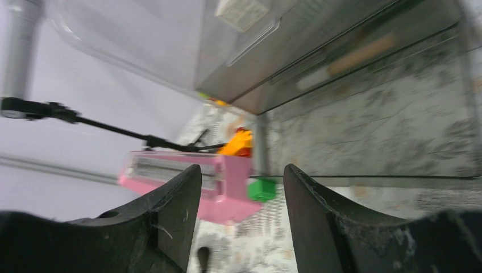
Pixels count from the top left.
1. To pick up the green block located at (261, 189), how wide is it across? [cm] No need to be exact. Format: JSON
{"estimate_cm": 4}
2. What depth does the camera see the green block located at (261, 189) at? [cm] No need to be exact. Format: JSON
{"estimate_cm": 35}
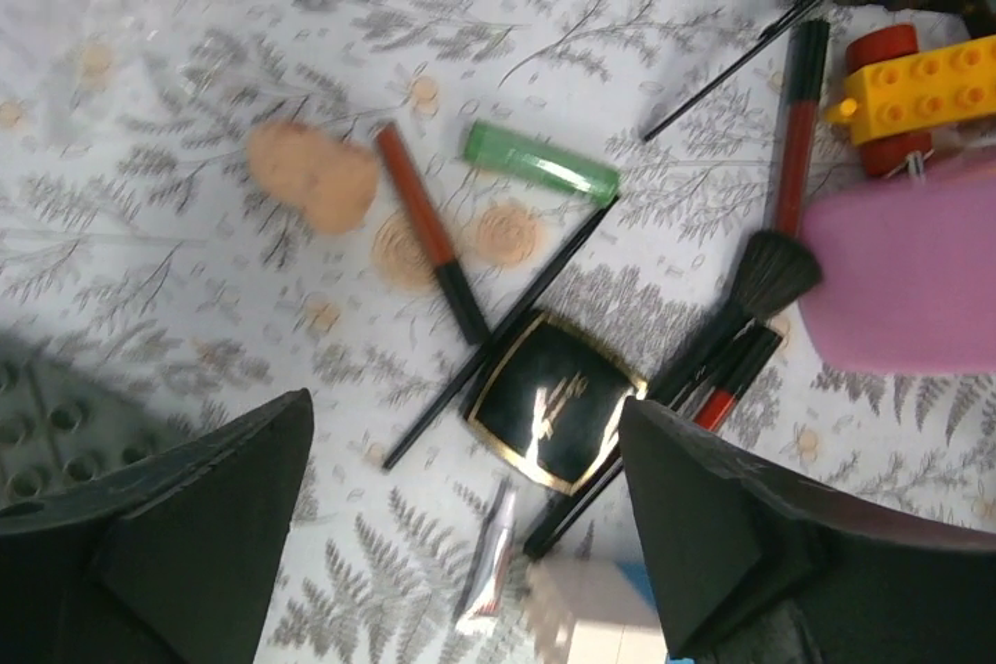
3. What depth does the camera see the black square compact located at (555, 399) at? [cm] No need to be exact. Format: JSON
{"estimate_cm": 26}
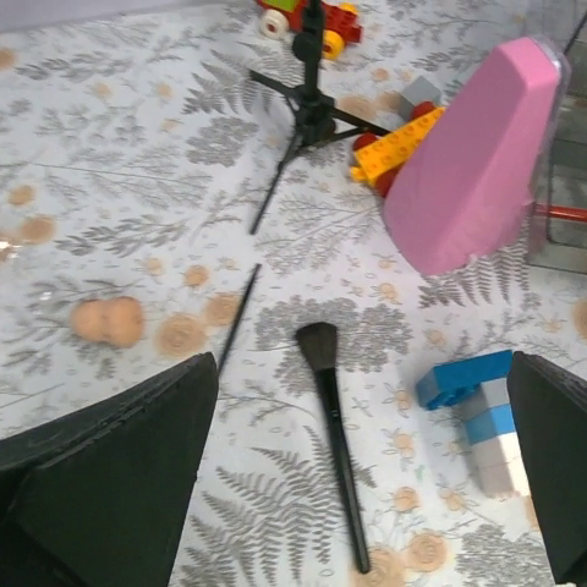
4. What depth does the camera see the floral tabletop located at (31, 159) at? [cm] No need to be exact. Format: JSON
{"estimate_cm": 47}
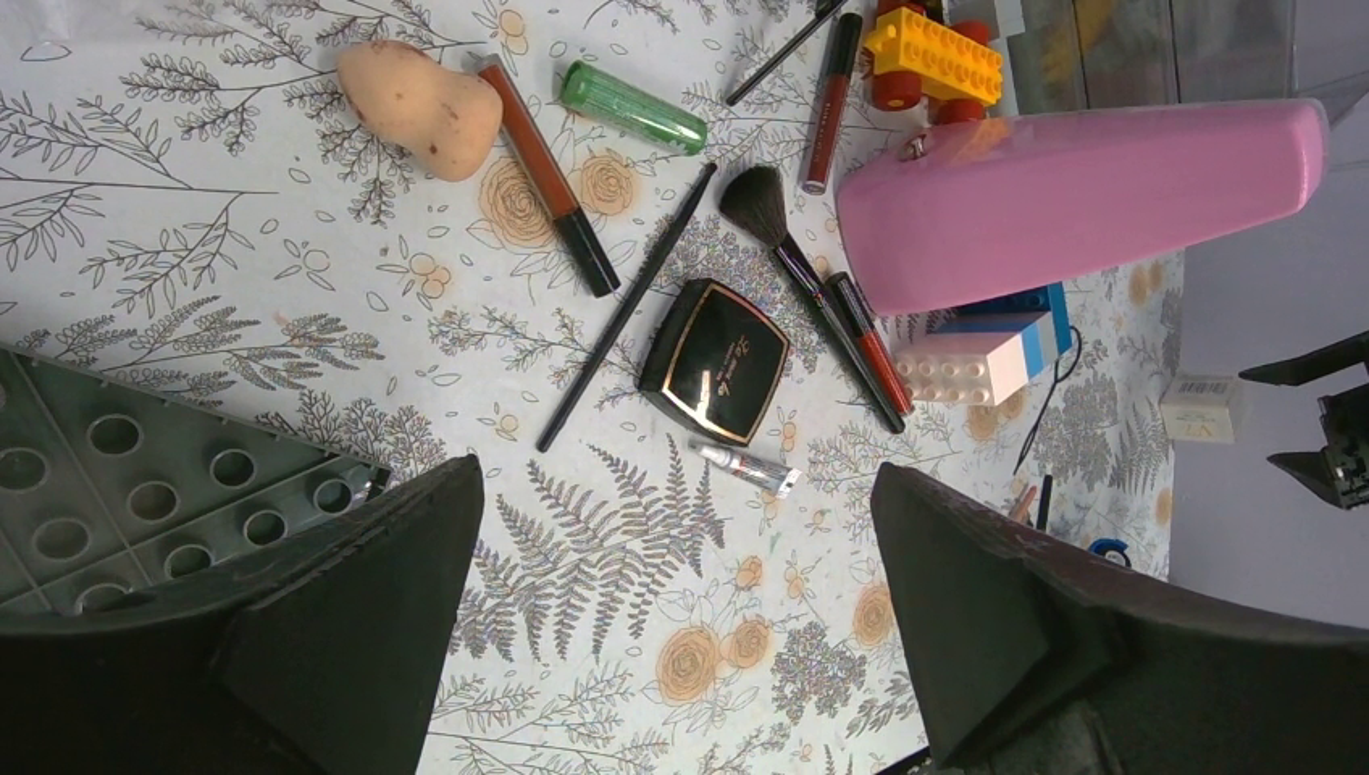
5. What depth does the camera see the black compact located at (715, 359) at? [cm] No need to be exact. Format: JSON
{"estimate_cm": 33}
